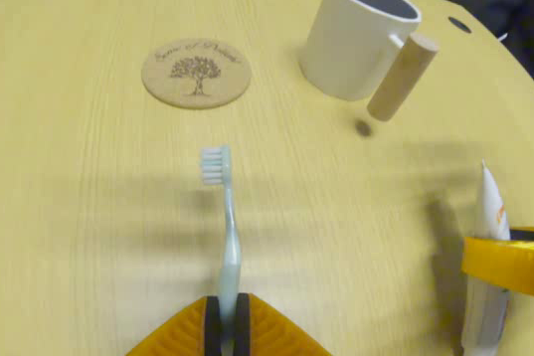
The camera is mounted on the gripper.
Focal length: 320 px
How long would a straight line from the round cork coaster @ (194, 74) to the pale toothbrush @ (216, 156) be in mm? 128 mm.
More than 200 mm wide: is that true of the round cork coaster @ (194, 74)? Nope.
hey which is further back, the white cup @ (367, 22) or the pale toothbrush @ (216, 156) The white cup.
